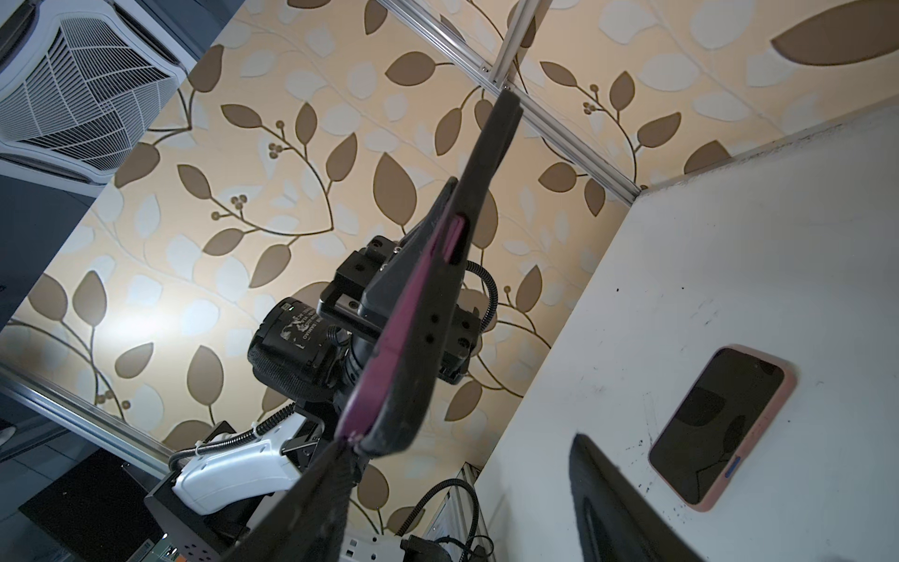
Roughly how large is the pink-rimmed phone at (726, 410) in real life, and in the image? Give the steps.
Actual span ≈ 15.8 cm
Edges: (672, 489), (765, 354)
Span in the image = sqrt((765 - 672)^2 + (489 - 354)^2) = 164 px
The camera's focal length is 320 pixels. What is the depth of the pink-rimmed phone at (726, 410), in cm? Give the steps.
Distance = focal length * actual span / span in the image = 320 * 15.8 / 164 = 30.8 cm
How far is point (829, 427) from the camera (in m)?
0.248
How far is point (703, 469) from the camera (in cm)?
30.1
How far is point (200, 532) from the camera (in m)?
0.338
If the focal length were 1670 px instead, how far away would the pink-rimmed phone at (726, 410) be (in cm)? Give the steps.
Distance = focal length * actual span / span in the image = 1670 * 15.8 / 164 = 160.9 cm
